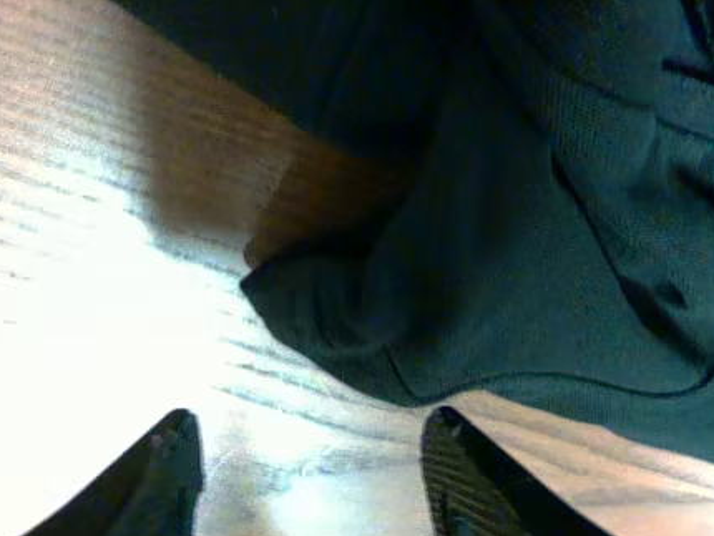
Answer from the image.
1. Given the gripper's current pointing direction, how far ahead of the fingertips is the fabric @ (595, 276)?
4.6 cm
2. Where's the fabric @ (595, 276) relative to the claw, left or right?
right
3. Please report the up or down distance, in the wrist camera image, between the gripper's pointing line and the fabric @ (595, 276).
up: 0.6 cm
